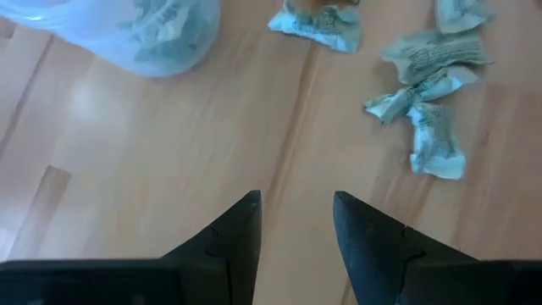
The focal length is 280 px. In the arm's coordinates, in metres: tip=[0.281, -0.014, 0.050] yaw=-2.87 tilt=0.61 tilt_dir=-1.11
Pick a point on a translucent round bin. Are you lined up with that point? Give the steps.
Translucent round bin: pixel (153, 35)
Going straight down, the gripper lands at: (303, 209)
Offset right in the picture ≈ -0.071 m
Offset up in the picture ≈ 0.086 m
Picture right, in the arm's axes = (cos(yaw), sin(yaw)) = (cos(-2.87), sin(-2.87)) = (-0.963, -0.268)
Picture up, in the arm's axes = (-sin(yaw), cos(yaw)) = (0.268, -0.963)
Move = offset right × picture right + offset up × picture up = -0.071 × (-0.963, -0.268) + 0.086 × (0.268, -0.963) = (0.091, -0.064) m
Goal = tip + move = (0.281, -0.014) + (0.091, -0.064) = (0.372, -0.078) m
Distance to move = √(0.091² + (-0.064)²) = 0.111 m
Lined up (within 0.02 m)? 0.111 ≥ 0.02, so no
